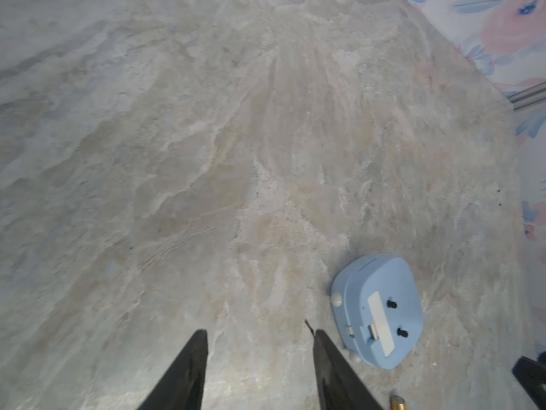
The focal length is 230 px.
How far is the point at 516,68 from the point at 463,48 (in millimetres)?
161

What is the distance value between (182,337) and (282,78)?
245 mm

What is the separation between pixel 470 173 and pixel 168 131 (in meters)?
0.523

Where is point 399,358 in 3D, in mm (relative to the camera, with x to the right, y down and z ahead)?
(122, 140, 227)

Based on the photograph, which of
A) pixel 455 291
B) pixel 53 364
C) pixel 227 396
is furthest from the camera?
pixel 455 291

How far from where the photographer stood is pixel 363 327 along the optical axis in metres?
0.214

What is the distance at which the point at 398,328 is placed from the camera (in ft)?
0.753

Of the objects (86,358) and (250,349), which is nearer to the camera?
(86,358)

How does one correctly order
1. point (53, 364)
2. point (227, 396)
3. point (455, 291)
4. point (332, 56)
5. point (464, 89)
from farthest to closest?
point (464, 89) > point (455, 291) > point (332, 56) > point (227, 396) > point (53, 364)

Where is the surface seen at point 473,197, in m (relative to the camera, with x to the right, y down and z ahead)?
(0.367, -0.012, 0.442)

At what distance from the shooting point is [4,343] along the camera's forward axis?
12.1 centimetres

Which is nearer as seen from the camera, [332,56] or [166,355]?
[166,355]

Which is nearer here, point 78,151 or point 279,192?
point 78,151

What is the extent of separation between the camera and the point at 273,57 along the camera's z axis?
0.244m

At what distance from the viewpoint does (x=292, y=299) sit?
8.60 inches

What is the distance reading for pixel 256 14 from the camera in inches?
9.45

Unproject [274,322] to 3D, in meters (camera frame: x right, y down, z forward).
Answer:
(0.000, 0.100, 0.206)

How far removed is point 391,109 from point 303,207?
0.703 feet

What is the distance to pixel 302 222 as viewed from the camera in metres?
0.236

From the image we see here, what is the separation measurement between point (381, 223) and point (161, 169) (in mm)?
261

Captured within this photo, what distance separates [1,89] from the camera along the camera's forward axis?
134mm

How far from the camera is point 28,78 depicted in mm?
141

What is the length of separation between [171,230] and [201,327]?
0.074m
